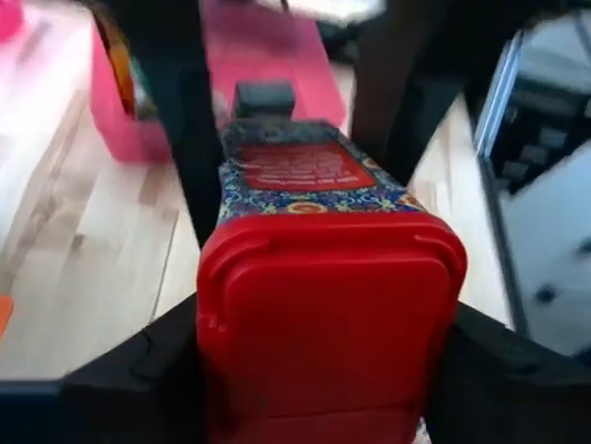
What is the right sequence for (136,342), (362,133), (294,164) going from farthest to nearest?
(362,133) > (294,164) > (136,342)

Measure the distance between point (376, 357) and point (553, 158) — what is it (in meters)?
0.757

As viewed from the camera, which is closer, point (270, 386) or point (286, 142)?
point (270, 386)

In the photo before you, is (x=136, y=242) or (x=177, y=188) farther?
(x=177, y=188)

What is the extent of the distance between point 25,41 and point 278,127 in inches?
19.19

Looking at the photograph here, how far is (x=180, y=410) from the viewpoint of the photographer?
0.068 meters

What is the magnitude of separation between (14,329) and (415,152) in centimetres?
34.2

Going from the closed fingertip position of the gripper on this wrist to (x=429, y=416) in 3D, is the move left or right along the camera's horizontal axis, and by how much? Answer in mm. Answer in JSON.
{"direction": "right", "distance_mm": 25}

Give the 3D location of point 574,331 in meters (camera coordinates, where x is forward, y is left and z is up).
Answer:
(1.498, -1.014, -0.398)

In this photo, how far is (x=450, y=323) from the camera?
7.7 centimetres

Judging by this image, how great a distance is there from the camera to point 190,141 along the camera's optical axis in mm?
93

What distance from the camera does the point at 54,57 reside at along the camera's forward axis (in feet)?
1.466

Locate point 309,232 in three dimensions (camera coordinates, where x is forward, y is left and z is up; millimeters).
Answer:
(64, -2, -2)

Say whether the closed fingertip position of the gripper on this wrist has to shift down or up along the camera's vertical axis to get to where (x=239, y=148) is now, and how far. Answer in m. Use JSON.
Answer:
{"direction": "up", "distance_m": 0.039}

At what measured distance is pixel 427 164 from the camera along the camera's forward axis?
51.7cm

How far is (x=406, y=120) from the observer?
0.100m

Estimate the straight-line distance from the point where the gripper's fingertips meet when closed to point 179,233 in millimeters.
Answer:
297

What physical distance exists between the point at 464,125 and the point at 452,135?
0.113 feet

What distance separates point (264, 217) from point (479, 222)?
1.581 feet

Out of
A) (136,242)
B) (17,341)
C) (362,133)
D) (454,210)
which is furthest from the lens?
(454,210)

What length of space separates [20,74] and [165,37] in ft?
1.504

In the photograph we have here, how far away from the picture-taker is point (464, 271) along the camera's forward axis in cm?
7.0

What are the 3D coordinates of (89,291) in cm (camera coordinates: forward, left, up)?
(33.4, 17.9, -6.0)

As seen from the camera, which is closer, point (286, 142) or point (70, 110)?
point (286, 142)

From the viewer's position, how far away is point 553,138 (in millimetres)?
656

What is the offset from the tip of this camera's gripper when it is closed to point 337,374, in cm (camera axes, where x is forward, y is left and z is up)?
(-3.6, -0.4, -0.8)

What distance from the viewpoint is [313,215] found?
0.068m
